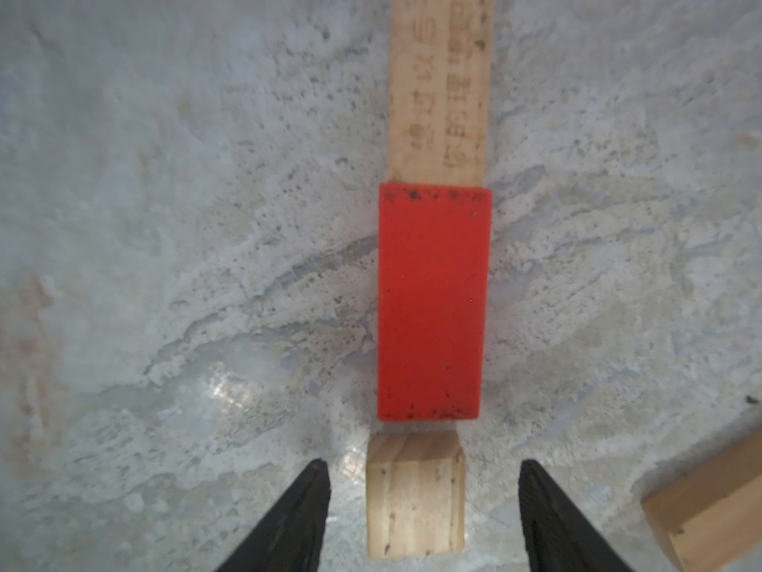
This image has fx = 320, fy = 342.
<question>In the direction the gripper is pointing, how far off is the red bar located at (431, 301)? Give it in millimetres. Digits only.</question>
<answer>11</answer>
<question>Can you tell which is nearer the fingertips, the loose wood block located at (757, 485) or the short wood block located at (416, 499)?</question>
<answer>short wood block</answer>
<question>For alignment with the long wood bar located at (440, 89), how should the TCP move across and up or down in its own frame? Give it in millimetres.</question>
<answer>3 right / 94 up</answer>
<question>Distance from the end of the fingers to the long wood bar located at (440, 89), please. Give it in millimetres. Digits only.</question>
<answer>97</answer>
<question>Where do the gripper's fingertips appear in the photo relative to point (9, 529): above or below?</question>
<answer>above</answer>
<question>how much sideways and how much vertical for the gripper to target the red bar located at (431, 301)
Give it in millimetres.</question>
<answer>1 right / 48 up</answer>
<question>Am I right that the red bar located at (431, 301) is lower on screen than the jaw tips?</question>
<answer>no</answer>
